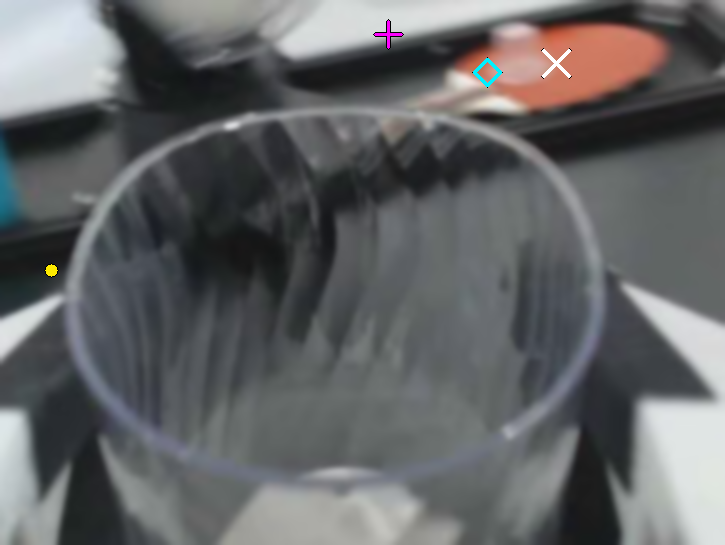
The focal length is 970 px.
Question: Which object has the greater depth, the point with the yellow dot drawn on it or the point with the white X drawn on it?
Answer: The point with the white X drawn on it is deeper.

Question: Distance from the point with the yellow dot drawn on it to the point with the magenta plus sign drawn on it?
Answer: Straight line: 41 cm.

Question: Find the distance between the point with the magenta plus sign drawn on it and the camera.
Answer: Somewhere near 91 cm.

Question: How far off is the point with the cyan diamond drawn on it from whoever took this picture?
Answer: I'd estimate 81 cm.

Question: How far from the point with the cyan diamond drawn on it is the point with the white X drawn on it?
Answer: My estimate is 6 cm.

